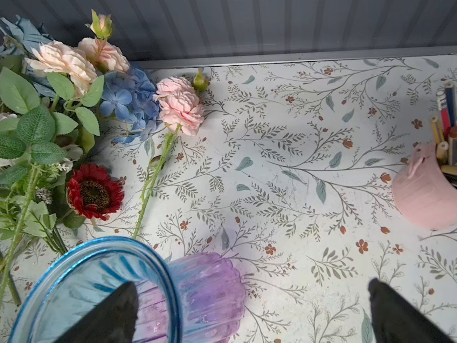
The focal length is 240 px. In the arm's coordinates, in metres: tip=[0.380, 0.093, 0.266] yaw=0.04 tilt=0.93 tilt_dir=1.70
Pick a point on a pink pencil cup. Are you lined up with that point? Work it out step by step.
Pink pencil cup: at (436, 192)
Spot straight below the gripper: (273, 288)
Offset right in the image ~ 0.185 m
Offset up in the image ~ 0.088 m
Image right, in the arm's axes = (cos(yaw), sin(yaw)) = (cos(0.04), sin(0.04)) = (0.999, 0.040)
Image up, in the arm's axes = (-sin(yaw), cos(yaw)) = (-0.040, 0.999)
Move = offset right * image right + offset up * image up = 0.185 * (0.999, 0.040) + 0.088 * (-0.040, 0.999) = (0.181, 0.095) m
Goal = tip + move = (0.380, 0.093) + (0.181, 0.095) = (0.561, 0.188) m
Length of the move = sqrt(0.181**2 + 0.095**2) = 0.204 m
Lined up (within 0.02 m)? 0.204 >= 0.02, so no
